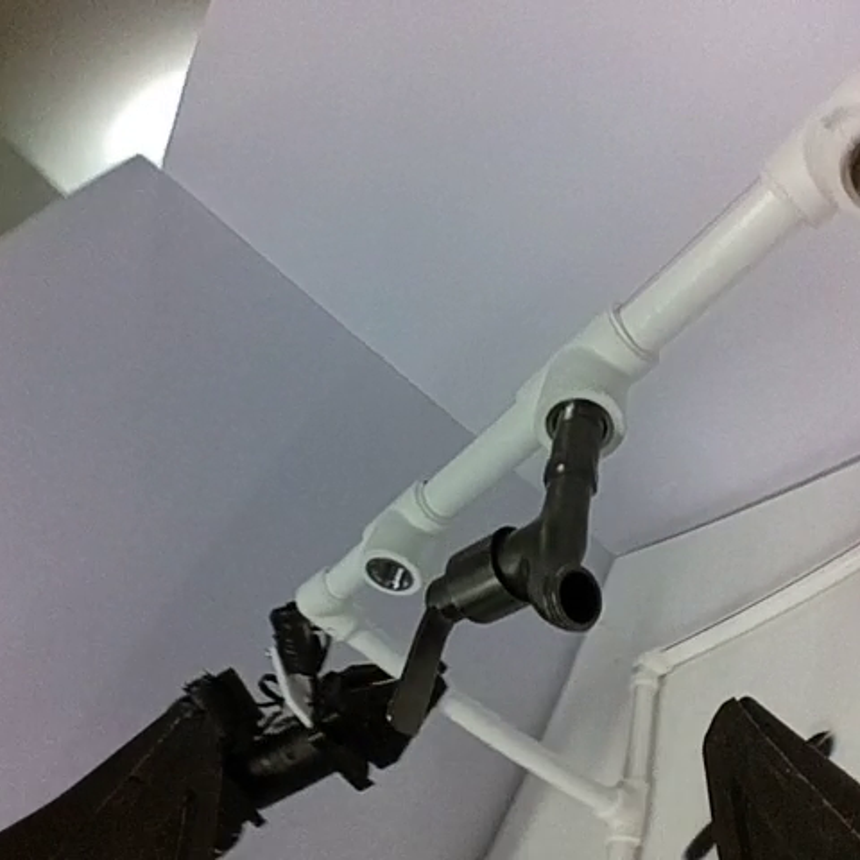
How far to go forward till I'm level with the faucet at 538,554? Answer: Around 92mm
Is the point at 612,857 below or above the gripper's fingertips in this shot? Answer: Below
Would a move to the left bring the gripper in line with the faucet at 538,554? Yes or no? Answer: No
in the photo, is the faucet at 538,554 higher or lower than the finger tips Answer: Higher
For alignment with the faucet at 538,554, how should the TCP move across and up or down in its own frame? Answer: Right: 24mm, down: 31mm
